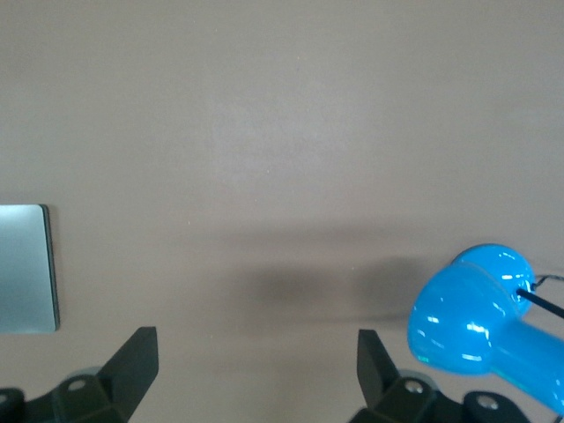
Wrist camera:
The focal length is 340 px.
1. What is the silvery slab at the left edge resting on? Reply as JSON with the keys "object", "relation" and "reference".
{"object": "silvery slab", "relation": "on", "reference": "plain greyish-beige surface"}
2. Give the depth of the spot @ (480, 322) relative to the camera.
29.6cm.
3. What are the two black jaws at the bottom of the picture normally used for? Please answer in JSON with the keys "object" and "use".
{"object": "black gripper jaws", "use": "grasping and holding things"}
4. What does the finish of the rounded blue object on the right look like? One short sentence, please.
It is smooth and glossy, with small bright reflections on it.
